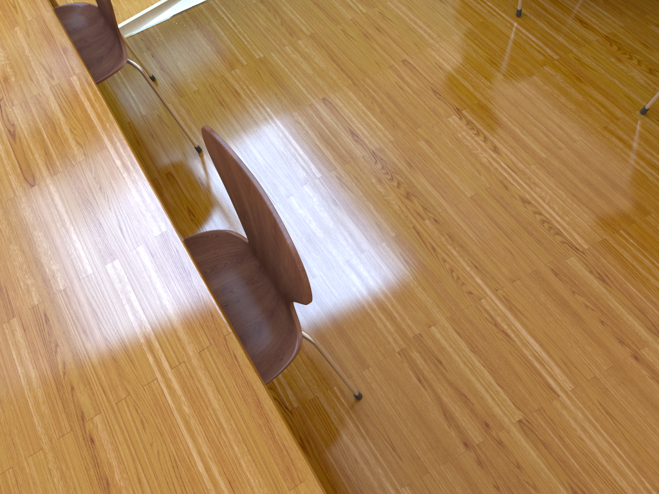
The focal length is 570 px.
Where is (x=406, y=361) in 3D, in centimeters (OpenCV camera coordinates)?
(20, 29, 147)

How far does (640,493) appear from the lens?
4.13ft

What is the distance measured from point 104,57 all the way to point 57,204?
71cm

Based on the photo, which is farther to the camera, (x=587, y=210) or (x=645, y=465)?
(x=587, y=210)

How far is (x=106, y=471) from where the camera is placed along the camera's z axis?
833 millimetres

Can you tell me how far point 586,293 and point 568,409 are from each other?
312mm

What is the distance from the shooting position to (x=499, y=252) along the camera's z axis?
1578mm

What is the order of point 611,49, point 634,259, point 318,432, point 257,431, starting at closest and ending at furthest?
1. point 257,431
2. point 318,432
3. point 634,259
4. point 611,49

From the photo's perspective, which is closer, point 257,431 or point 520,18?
point 257,431

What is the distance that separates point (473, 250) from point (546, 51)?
0.80 meters

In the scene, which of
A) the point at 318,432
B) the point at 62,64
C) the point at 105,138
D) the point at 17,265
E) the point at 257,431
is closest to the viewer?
the point at 257,431

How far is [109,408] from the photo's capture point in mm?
877

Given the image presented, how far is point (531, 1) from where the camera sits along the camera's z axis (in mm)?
2023

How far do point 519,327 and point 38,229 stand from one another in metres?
1.13

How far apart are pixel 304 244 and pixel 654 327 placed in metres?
0.94

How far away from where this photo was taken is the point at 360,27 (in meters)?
2.07

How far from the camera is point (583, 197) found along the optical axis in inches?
64.0

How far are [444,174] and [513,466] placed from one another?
2.74 ft

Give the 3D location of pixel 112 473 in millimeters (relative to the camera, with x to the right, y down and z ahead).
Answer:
(-316, 329, 830)

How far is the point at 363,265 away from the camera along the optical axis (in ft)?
5.29

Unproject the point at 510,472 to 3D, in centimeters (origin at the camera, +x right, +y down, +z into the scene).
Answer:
(41, 52, 131)

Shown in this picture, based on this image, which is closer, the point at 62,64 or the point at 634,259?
the point at 62,64

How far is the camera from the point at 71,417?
88 centimetres
